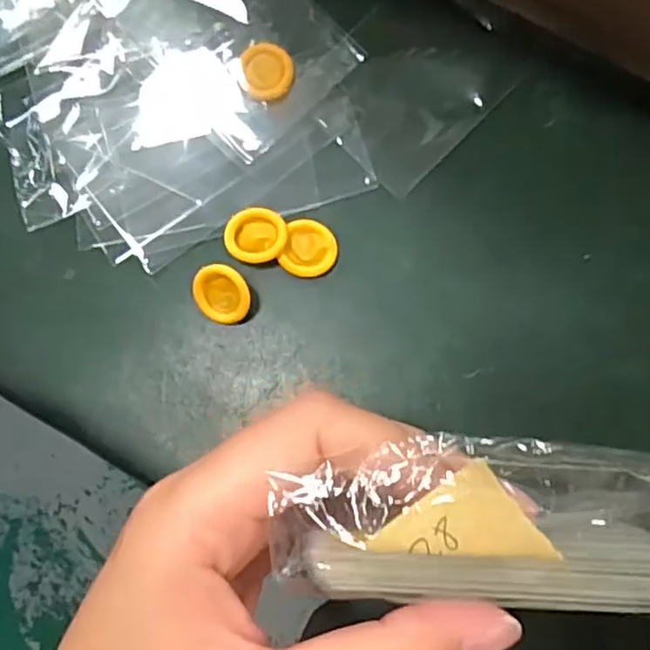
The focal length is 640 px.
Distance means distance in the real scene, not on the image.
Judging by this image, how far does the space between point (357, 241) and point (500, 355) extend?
0.061m

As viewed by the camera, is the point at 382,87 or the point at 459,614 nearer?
the point at 459,614

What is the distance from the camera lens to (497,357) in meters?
0.209

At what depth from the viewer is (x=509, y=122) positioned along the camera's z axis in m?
0.221

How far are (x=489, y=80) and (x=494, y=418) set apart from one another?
0.119 meters

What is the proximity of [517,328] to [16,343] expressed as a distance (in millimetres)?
173

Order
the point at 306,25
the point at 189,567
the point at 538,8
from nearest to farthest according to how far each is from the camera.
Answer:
1. the point at 189,567
2. the point at 538,8
3. the point at 306,25

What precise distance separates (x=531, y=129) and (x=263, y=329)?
0.379ft

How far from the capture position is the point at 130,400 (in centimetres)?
21.7

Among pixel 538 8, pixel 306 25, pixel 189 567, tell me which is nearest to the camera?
pixel 189 567

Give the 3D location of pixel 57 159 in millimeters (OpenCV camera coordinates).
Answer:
(-95, -59, 225)

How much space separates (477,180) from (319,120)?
60 millimetres

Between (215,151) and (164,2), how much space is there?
0.066 m

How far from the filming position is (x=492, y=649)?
141mm

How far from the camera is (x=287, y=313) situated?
0.216m

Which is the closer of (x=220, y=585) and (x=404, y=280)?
(x=220, y=585)

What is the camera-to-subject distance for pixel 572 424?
0.201 m

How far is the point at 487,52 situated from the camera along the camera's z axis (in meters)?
0.230

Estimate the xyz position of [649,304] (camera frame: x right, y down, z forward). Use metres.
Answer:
(0.105, -0.007, 0.205)

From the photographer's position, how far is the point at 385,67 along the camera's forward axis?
0.226 meters

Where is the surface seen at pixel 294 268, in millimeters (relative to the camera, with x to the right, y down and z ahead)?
(-11, -19, 216)

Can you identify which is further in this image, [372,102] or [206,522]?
[372,102]

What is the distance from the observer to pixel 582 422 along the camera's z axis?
200mm
